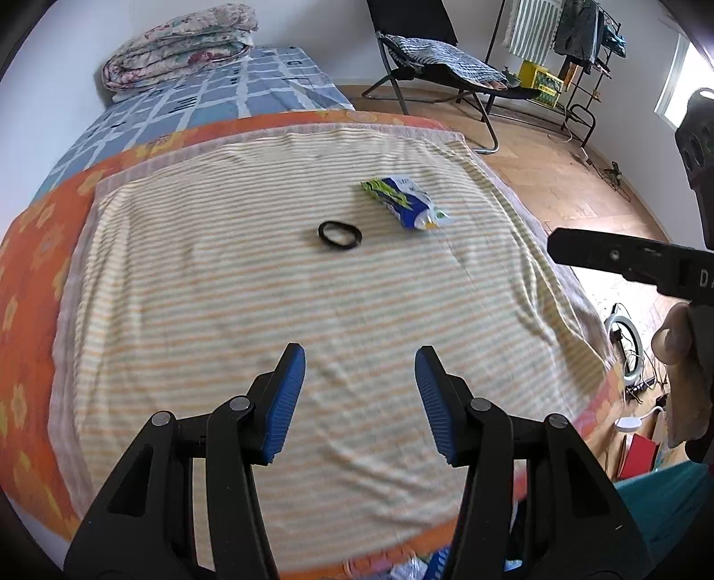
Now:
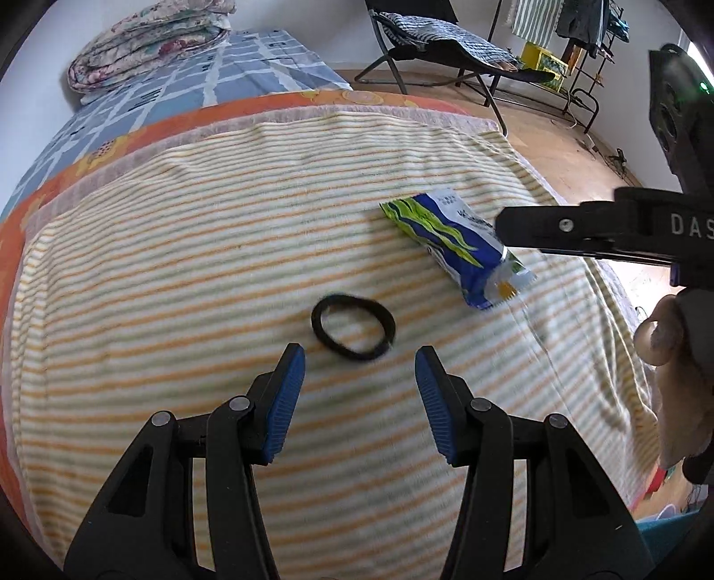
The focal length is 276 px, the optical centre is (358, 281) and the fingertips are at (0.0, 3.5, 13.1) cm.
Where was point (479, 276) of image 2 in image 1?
[412, 217]
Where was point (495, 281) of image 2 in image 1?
[422, 219]
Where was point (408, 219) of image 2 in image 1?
[376, 190]
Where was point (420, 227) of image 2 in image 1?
[382, 193]
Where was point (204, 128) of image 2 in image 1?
[248, 133]
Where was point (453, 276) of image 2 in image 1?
[398, 217]
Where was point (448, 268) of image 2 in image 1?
[396, 213]
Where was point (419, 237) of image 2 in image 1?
[380, 198]
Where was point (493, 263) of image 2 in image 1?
[421, 209]
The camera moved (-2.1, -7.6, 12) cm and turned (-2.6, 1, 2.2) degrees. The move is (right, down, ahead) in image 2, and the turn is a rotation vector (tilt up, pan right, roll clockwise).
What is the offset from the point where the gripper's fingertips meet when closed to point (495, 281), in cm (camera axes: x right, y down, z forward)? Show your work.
Match in image 1: (422, 219)
Lens distortion: too large to triangulate
Depth by eye ≈ 14.2 cm
Right of the camera ≈ 7.7 cm
Down from the camera ≈ 0.0 cm
From the fingertips = (right, down, depth) − fingertips = (7.7, 0.0, 14.2) − (0.0, 3.5, 13.1) = (7.7, -3.5, 1.1) cm
Between the fingers? no
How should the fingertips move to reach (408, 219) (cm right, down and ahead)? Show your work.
Match in image 1: (376, 190)
Lens distortion: too large to triangulate
Depth by eye ≈ 17.3 cm
Right of the camera = (x − centre x) × depth / focal length = (408 − 358) × 17.3 / 276 = 3.1 cm
Down from the camera = (y − centre y) × depth / focal length = (219 − 281) × 17.3 / 276 = -3.9 cm
From the fingertips = (right, down, depth) − fingertips = (3.1, -3.9, 17.3) − (0.0, 3.5, 13.1) = (3.1, -7.4, 4.2) cm
Between the fingers? no
